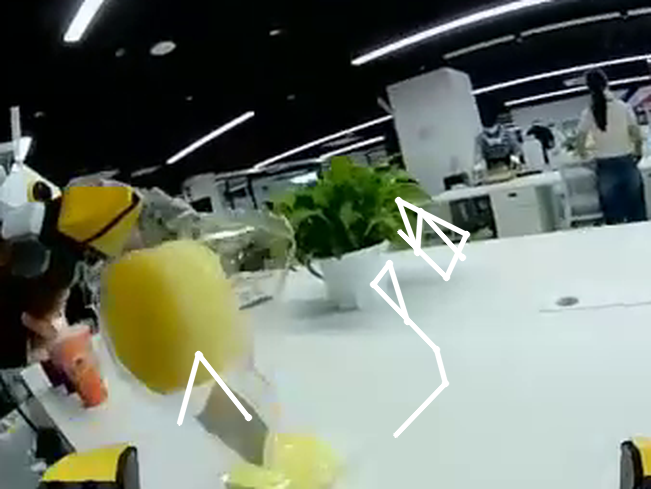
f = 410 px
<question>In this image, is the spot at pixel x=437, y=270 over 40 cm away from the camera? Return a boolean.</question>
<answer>true</answer>
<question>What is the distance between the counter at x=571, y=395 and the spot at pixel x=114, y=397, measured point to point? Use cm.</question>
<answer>approx. 80.3 cm</answer>
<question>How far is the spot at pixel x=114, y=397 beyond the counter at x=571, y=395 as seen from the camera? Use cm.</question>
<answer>approx. 37.1 cm</answer>
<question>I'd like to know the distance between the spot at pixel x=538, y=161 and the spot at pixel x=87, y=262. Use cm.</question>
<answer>approx. 564.3 cm</answer>
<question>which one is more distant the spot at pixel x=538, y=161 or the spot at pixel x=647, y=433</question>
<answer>the spot at pixel x=538, y=161</answer>
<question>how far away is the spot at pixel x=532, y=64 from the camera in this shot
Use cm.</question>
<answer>approx. 519.5 cm</answer>
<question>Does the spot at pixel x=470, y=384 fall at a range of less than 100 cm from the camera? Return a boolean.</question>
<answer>true</answer>
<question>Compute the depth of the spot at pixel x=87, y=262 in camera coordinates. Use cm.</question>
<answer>approx. 22.3 cm</answer>
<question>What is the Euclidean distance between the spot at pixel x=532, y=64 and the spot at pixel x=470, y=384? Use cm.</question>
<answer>approx. 632.5 cm</answer>
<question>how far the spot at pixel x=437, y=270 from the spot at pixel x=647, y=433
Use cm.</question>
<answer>approx. 76.4 cm</answer>
